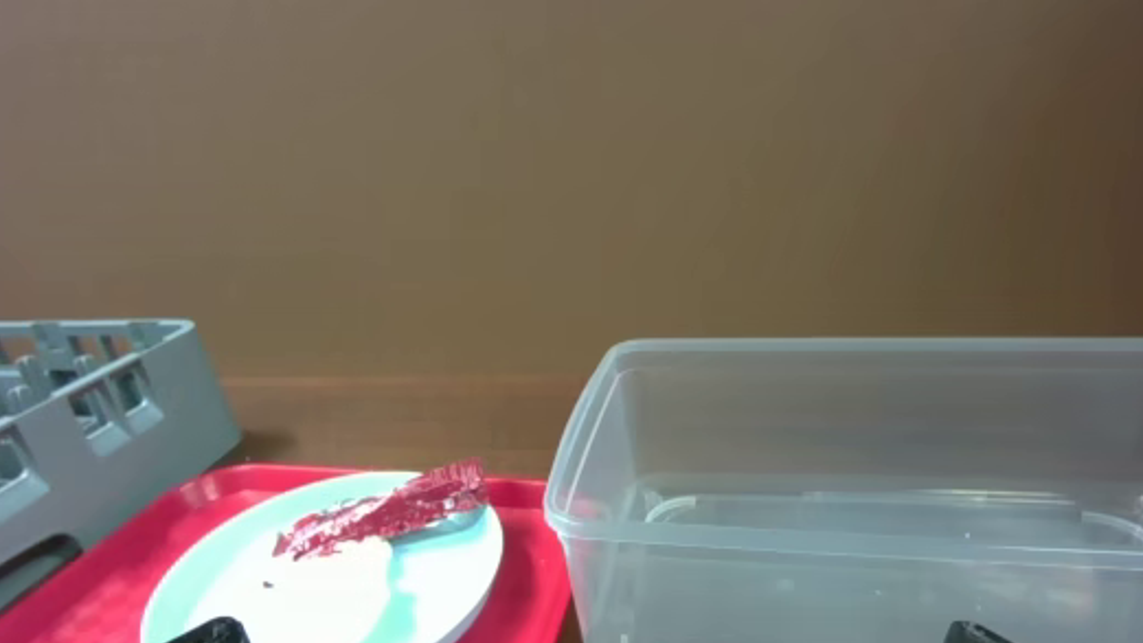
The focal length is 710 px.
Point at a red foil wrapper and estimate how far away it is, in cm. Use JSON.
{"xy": [448, 492], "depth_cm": 41.4}
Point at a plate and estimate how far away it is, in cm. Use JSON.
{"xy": [442, 567], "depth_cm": 39.2}
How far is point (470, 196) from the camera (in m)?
0.596
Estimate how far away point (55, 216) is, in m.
0.666
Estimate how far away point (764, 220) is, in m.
0.567
